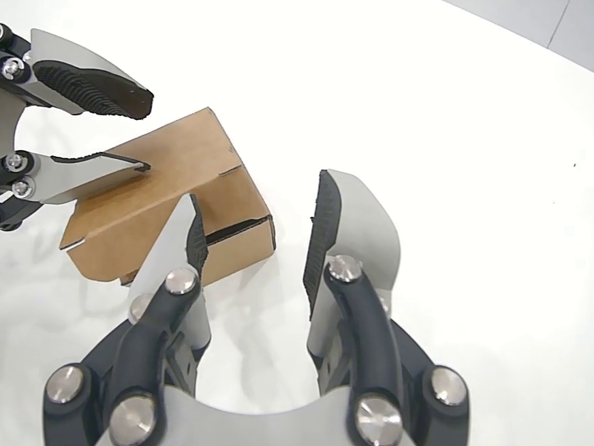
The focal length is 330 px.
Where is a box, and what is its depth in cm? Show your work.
Position in the image: (112, 230)
Edge pixels: (70, 256), (249, 176)
Apparent span = √((249 − 70)² + (256 − 176)²) = 196 px
Actual span ≈ 8.9 cm
Depth = focal length × actual span ÷ apparent span = 330 × 8.9 ÷ 196 = 15.0 cm
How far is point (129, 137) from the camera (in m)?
0.294
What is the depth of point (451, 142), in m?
0.269
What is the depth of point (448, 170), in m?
0.261
